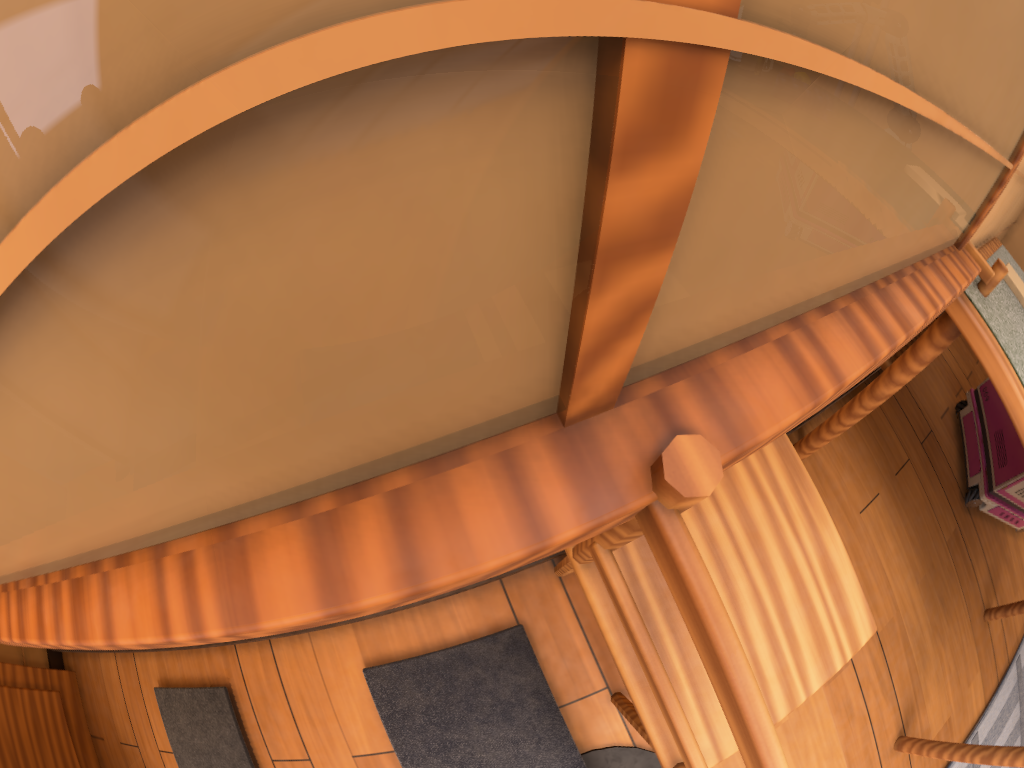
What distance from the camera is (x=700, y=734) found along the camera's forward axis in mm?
360

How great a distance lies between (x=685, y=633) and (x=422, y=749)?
74.0 cm

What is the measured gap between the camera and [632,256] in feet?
0.368

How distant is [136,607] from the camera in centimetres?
14.8

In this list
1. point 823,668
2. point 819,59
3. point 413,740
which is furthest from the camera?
point 413,740

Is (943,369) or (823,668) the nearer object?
(823,668)

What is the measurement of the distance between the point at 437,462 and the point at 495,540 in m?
0.050

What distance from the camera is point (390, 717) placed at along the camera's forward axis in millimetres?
706

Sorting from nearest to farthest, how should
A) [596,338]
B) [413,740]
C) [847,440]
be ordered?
[596,338] < [413,740] < [847,440]

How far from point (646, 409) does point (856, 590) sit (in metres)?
0.643

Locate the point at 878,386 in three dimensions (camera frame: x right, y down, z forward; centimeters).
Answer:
(82.8, 0.6, 63.4)

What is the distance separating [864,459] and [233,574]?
1.641 meters

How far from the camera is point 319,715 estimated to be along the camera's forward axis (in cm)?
71.5

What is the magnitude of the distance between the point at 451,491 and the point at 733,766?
1.220 metres

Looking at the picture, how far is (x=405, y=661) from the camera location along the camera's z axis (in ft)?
2.578

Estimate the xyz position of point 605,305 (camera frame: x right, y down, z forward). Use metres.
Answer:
(0.031, -0.026, 0.129)

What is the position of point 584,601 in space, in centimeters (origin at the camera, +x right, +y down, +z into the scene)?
(18.1, 54.3, 88.6)

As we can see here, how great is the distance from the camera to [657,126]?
75 millimetres

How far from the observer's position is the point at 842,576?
447 millimetres

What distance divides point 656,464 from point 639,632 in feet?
0.736

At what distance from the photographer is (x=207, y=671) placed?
735 millimetres

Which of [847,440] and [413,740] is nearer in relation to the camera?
[413,740]

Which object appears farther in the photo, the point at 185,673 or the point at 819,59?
the point at 185,673
